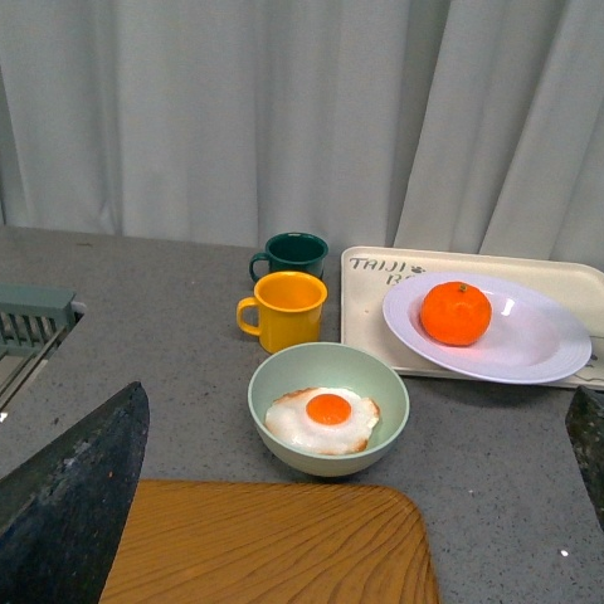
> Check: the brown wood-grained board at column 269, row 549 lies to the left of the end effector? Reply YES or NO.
YES
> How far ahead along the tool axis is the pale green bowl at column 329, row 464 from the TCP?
Close to 7.4 inches.
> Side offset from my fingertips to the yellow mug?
1.4 inches left.
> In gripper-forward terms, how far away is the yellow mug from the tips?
14.1 inches forward.
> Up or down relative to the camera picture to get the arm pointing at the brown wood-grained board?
It has to go down to point at the brown wood-grained board.
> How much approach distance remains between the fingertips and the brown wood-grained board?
5.5 inches from the fingertips.
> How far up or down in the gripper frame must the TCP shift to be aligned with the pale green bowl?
8.7 inches down.
